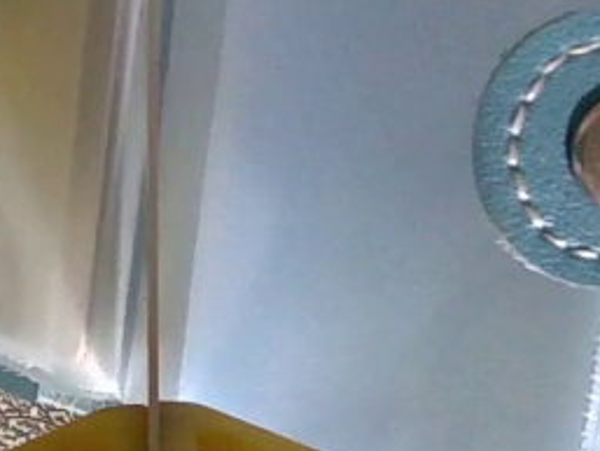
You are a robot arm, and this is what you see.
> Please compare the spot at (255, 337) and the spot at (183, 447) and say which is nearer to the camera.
the spot at (183, 447)
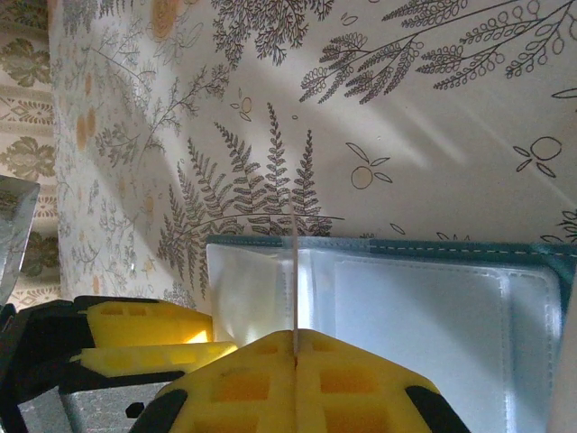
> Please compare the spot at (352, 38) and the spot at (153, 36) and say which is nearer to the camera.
the spot at (352, 38)
